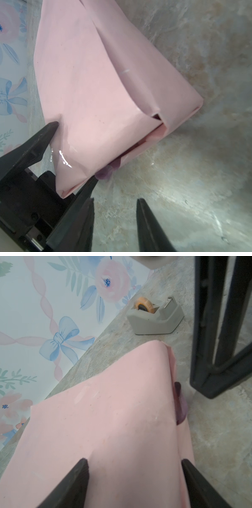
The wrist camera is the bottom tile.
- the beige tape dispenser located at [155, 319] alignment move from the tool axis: 1.6 inches to the right, 2.8 inches up
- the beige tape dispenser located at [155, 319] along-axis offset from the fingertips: 9.3 inches
